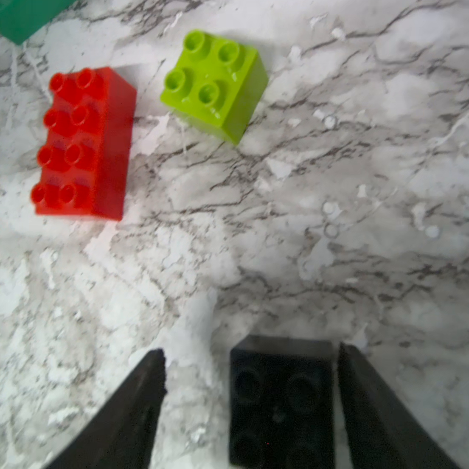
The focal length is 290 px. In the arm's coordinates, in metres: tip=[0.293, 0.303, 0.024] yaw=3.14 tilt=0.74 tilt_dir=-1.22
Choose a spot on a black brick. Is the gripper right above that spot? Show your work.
Black brick: pixel (283, 397)
Where the gripper would land: (251, 369)
Gap right in the image ≈ 0.012 m
Gap up in the image ≈ -0.004 m
Image right, in the arm's axes = (cos(yaw), sin(yaw)) = (cos(3.14), sin(3.14)) = (-1.000, 0.002)
Image up, in the arm's axes = (-sin(yaw), cos(yaw)) = (-0.002, -1.000)
Move = gap right × image right + gap up × image up = 0.012 × (-1.000, 0.002) + (-0.004) × (-0.002, -1.000) = (-0.012, 0.004) m
New position = tip + move = (0.293, 0.303) + (-0.012, 0.004) = (0.281, 0.307) m
Distance to move = √((-0.012)² + 0.004²) = 0.013 m
Lined up (within 0.02 m)? 0.013 < 0.02, so yes
